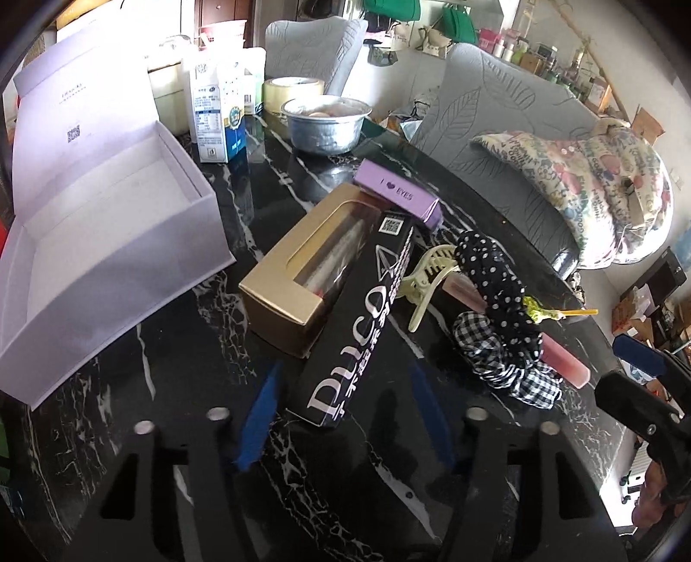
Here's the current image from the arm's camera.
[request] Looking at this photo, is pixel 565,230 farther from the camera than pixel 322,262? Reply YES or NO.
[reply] YES.
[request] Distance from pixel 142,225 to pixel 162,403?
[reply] 15.8 cm.
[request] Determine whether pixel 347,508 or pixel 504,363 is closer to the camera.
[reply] Pixel 347,508.
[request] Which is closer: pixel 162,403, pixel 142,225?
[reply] Pixel 162,403.
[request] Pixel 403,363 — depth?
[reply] 14.9 cm.
